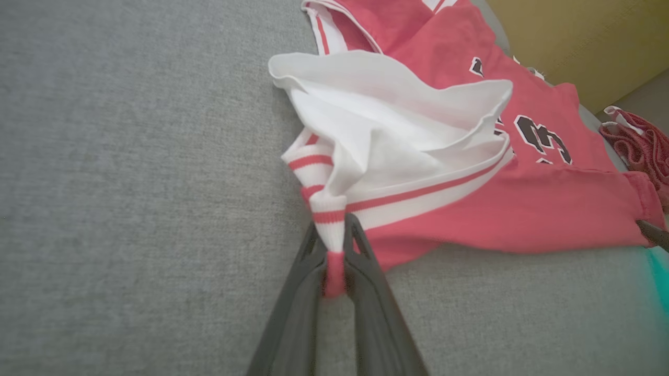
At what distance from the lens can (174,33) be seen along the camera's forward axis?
0.128 m

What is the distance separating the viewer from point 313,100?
0.399 feet

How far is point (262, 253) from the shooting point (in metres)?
0.101

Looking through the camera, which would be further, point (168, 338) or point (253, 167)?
point (253, 167)

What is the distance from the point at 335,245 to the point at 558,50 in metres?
0.807

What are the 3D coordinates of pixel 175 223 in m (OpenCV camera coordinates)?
(-0.058, 0.009, 0.092)

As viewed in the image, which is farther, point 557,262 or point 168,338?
point 557,262

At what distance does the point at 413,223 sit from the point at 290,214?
0.058 metres

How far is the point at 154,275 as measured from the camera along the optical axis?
0.277ft

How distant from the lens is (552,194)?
186 mm

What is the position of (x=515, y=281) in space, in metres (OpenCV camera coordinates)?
(0.110, 0.050, 0.151)

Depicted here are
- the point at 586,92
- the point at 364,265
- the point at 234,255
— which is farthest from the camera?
the point at 586,92

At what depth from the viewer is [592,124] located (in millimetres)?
391

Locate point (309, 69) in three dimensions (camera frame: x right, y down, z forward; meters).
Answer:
(-0.012, -0.065, 0.128)

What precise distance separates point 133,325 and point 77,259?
28 mm

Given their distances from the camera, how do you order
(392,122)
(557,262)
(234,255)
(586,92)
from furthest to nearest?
1. (586,92)
2. (557,262)
3. (392,122)
4. (234,255)

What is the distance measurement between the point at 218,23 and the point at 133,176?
4.15 inches

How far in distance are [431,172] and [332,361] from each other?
3.71 inches

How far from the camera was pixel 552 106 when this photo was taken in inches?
11.41

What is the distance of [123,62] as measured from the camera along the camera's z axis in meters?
0.109

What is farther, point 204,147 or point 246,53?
point 246,53

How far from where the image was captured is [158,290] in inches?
3.28

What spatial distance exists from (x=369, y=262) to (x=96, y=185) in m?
0.098
